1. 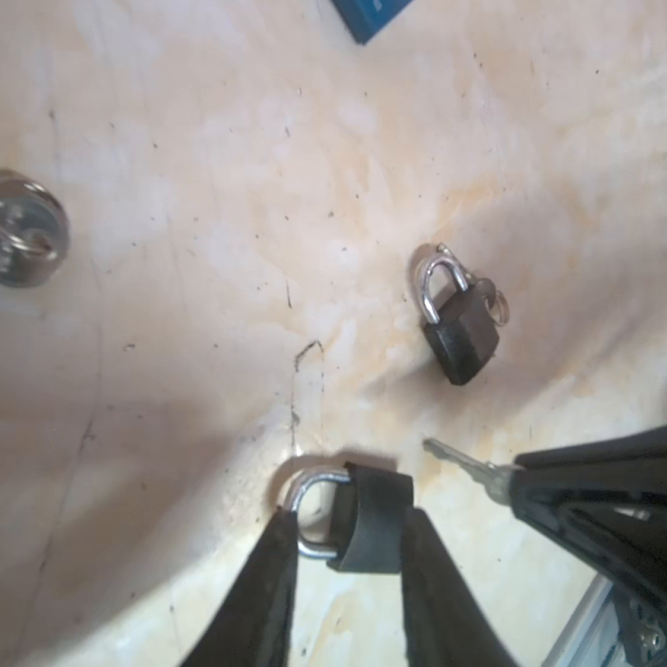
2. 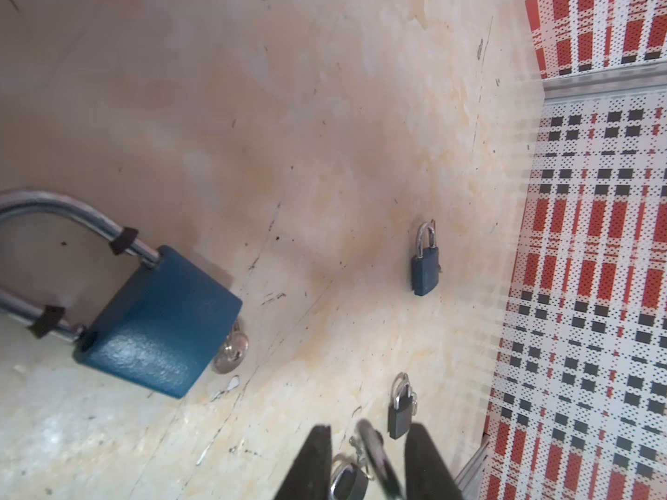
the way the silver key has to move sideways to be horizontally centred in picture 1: left.
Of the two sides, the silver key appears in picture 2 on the left.
